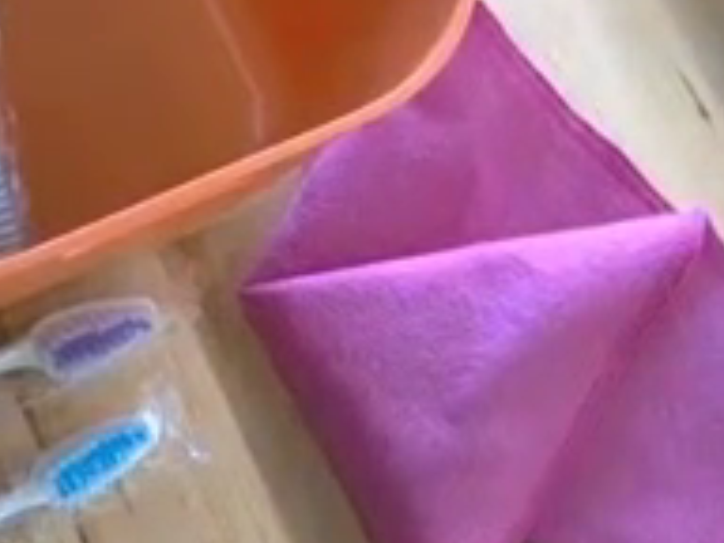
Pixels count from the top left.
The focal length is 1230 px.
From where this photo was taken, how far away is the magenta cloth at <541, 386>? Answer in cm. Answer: It's about 30.5 cm away.
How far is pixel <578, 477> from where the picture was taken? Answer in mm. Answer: That's 312 mm.
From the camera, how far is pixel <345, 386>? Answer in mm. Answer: 292 mm or so.
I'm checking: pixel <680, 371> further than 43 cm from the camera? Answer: no
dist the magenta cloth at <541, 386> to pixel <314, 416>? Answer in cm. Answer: Roughly 5.3 cm.
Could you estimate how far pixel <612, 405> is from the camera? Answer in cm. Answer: Pixel <612, 405> sits about 31.9 cm away.
